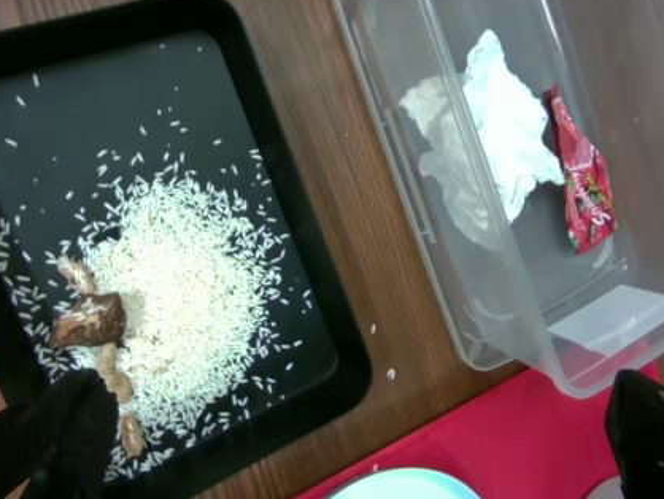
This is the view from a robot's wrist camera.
Can you see if the black tray at pixel column 111, row 59 is left of the fingertips? Write 1 for yes and 0 for no.
1
Along the line the hand is pointing, how far ahead of the fingertips does the black tray at pixel column 111, row 59 lie?
~256 mm
Looking at this wrist-camera photo, should the end effector go up or down to be pointed right at the black tray at pixel column 111, row 59?
Up
